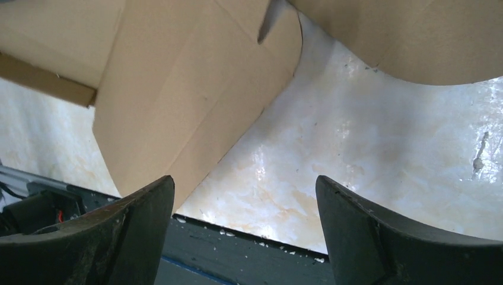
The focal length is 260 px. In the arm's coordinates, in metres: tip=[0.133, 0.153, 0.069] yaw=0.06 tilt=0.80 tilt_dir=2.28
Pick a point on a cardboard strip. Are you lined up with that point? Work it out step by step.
Cardboard strip: at (79, 92)
Spot straight below the gripper: (287, 153)
Error right in the picture: about -0.239 m
Error up in the picture: about 0.039 m
Picture right, in the arm's axes = (cos(yaw), sin(yaw)) = (cos(0.06), sin(0.06)) = (0.998, 0.060)
Picture up, in the arm's axes = (-sin(yaw), cos(yaw)) = (-0.060, 0.998)
Move = error right * picture right + error up * picture up = -0.239 * (0.998, 0.060) + 0.039 * (-0.060, 0.998) = (-0.241, 0.025) m
Goal = tip + move = (0.133, 0.153) + (-0.241, 0.025) = (-0.108, 0.178) m
Distance to move = sqrt((-0.241)^2 + 0.025^2) = 0.242 m
Lined up (within 0.02 m)? 0.242 >= 0.02, so no
